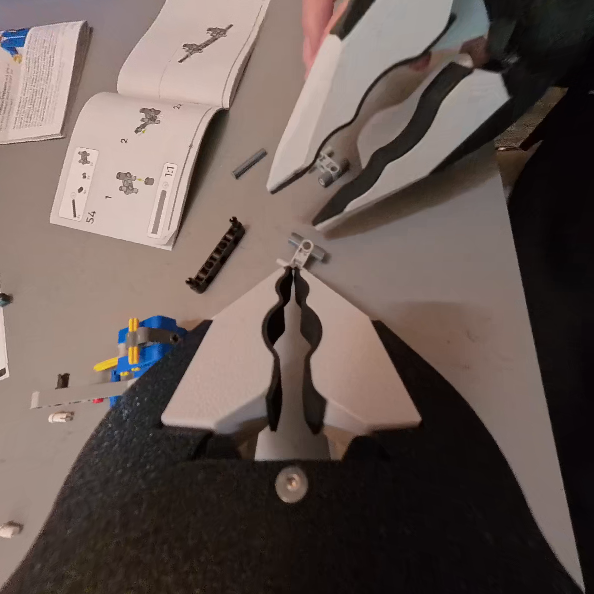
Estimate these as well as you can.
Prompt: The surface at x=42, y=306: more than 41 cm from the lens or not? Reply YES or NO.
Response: NO.

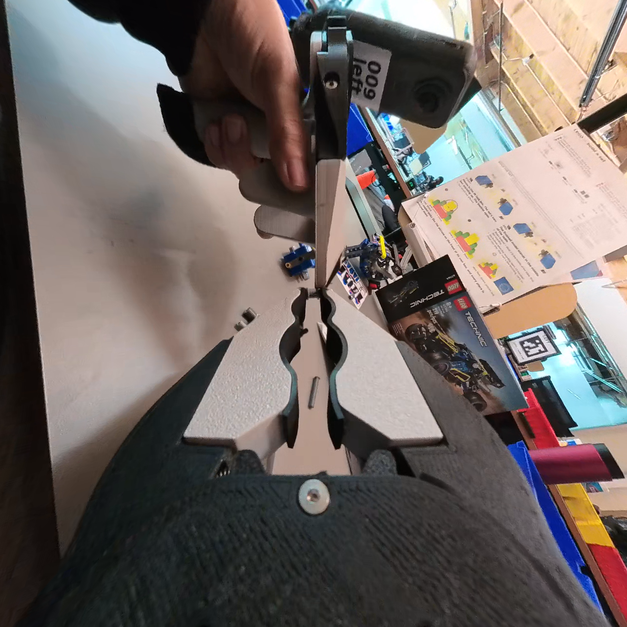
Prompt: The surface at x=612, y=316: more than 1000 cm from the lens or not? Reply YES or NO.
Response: NO.

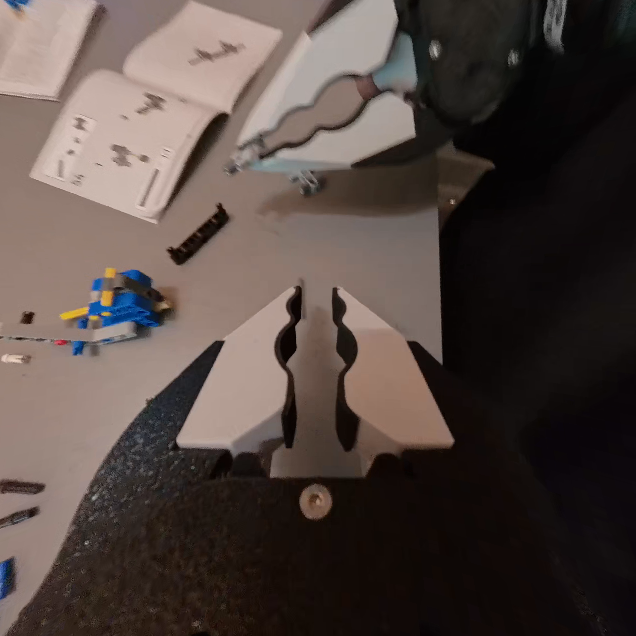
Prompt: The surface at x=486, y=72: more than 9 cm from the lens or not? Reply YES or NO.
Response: YES.

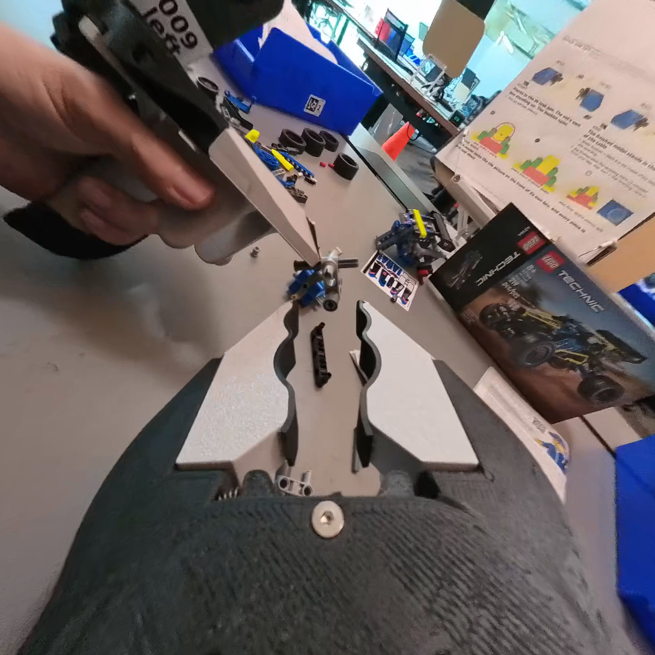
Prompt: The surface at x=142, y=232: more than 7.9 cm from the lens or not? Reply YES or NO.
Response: YES.

